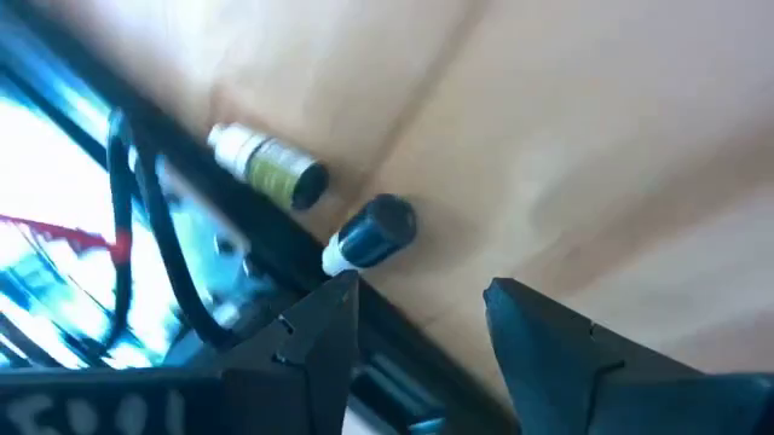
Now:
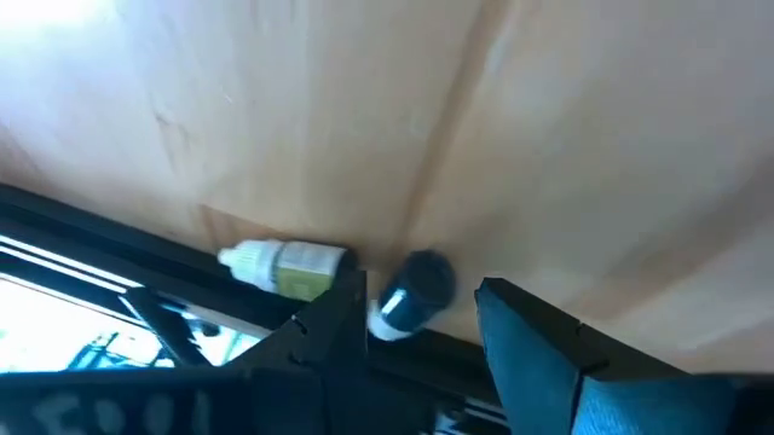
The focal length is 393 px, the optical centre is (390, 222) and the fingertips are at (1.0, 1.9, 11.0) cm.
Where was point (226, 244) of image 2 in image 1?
[220, 122]
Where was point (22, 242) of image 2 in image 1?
[47, 70]
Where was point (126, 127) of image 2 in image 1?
out of view
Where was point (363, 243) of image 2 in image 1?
[339, 161]
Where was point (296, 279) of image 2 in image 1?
[267, 171]
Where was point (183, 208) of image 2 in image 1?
[199, 81]
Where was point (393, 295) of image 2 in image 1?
[356, 228]
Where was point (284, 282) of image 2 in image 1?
[257, 170]
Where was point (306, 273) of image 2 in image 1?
[278, 169]
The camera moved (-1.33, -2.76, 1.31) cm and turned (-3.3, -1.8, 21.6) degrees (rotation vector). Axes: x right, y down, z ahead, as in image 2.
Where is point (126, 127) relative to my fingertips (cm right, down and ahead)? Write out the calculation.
Same point in image 1: out of view, so can't triangulate
Estimated depth: about 11.4 cm
Right of the camera = (x - centre x) * depth / focal length = (126 - 390) * 11.4 / 393 = -7.7 cm
Down from the camera = (y - centre y) * depth / focal length = (127 - 222) * 11.4 / 393 = -2.8 cm
From the fingertips = (right, down, depth) - fingertips = (-7.7, -2.8, 11.4) - (1.0, 1.9, 11.0) = (-8.7, -4.7, 0.4) cm
Is that point where the fingertips would close? no
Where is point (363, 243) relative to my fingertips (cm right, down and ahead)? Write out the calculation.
Same point in image 1: (339, 161)
Lens distortion: small
Without the rotation = (339, 161) rotated by (3.3, 1.8, -21.6) degrees = (328, 159)
Disparity in y = 159 - 243 = -84 px
Pixels from centre = 159 - 222 = -63 px
Depth = (focal length * move down - pixels from centre * move ahead) / disparity = (393 * (-2.76) - (-63) * 1.31) / (-84) = (-1084.68 - (-82.53)) / (-84) = -1002.15 / (-84) = 11.9 cm
Right of the camera = (x - centre x) * depth / focal length = (363 - 390) * 11.9 / 393 = -0.8 cm
Down from the camera = (y - centre y) * depth / focal length = (243 - 222) * 11.9 / 393 = 0.6 cm
From the fingertips = (right, down, depth) - fingertips = (-0.8, 0.6, 11.9) - (1.0, 1.9, 11.0) = (-1.8, -1.3, 0.9) cm
Is that point where the fingertips would close? maybe
